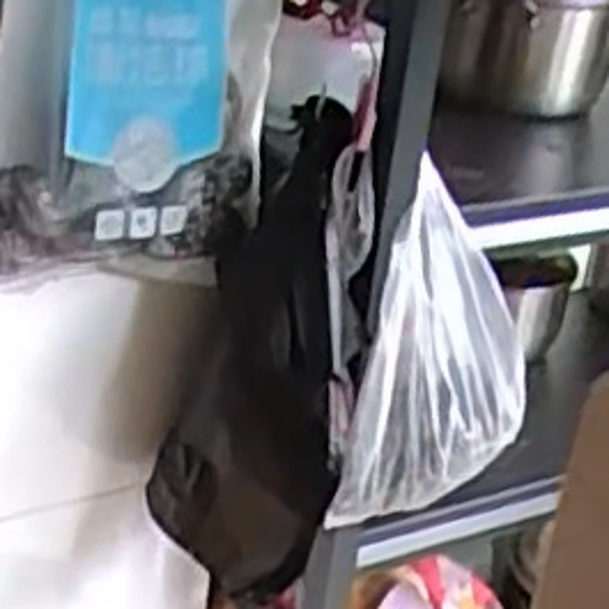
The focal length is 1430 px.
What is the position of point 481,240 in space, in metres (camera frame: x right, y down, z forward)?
(0.164, -0.059, 1.329)

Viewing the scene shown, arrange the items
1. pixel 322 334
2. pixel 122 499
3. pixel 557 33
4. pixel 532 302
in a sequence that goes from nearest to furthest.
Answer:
pixel 322 334 < pixel 122 499 < pixel 557 33 < pixel 532 302

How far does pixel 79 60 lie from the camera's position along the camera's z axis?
1.210m

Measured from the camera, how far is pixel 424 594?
154.7 centimetres

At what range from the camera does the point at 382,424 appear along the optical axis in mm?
1275

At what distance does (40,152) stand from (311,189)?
9.46 inches

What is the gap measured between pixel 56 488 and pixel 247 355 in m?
0.242

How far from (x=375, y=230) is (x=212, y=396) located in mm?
218

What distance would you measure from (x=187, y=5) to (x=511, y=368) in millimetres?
448

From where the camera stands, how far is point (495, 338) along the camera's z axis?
1.329 meters

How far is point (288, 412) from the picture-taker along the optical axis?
4.237ft

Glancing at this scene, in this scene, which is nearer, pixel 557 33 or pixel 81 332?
pixel 81 332

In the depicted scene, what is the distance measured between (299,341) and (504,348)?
20.9cm

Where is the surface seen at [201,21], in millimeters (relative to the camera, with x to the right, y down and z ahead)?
(-91, -247, 1265)

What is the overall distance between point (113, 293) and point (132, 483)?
22.4cm

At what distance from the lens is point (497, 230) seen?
53.13 inches

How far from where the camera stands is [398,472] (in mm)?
1292

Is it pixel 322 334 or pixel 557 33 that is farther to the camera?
pixel 557 33

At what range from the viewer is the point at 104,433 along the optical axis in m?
1.375

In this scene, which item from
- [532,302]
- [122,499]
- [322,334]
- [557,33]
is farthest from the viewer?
[532,302]

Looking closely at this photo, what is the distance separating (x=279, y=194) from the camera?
1.299 m

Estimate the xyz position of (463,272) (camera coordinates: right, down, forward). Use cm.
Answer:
(14.4, -2.9, 130.3)
